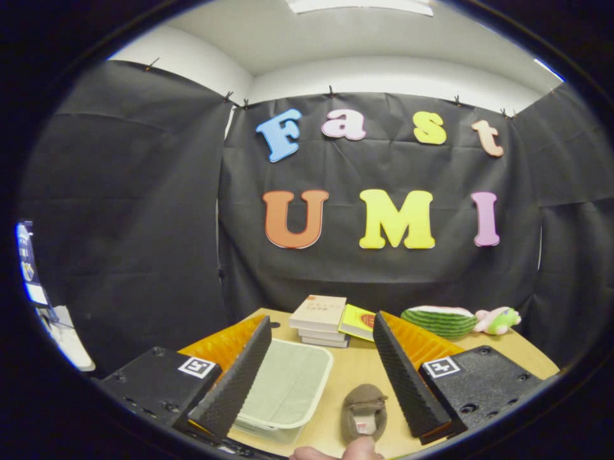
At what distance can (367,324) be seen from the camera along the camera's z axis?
0.590 m

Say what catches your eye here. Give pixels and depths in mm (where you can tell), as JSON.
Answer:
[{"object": "lidded storage box", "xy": [285, 390]}, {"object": "small plush toy", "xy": [497, 321]}, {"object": "watermelon-slice toy", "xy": [438, 320], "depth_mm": 531}, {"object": "pale wooden table", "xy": [355, 374], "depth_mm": 429}, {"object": "brown shoe", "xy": [364, 412]}, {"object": "yellow book", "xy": [359, 321], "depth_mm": 601}]

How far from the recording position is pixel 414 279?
2.743 feet

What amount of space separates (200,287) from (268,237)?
49.3 centimetres

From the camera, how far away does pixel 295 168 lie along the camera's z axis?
1071mm

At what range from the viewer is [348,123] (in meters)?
0.992

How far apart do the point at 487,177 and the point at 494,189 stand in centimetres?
8.0

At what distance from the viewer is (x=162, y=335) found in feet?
2.362

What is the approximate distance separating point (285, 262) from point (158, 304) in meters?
0.713

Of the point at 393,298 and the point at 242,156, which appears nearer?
the point at 393,298

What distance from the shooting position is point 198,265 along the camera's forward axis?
3.306 feet

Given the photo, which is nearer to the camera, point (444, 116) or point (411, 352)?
point (411, 352)

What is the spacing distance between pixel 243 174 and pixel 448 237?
1.155m

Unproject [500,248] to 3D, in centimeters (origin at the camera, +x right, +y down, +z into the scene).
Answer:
(95.1, 9.4, 70.1)

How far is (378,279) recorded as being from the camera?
34.97 inches

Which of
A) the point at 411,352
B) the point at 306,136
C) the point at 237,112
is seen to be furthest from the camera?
the point at 237,112

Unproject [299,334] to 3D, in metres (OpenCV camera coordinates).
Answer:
(-0.032, 0.413, 0.642)

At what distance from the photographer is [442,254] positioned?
0.804 metres
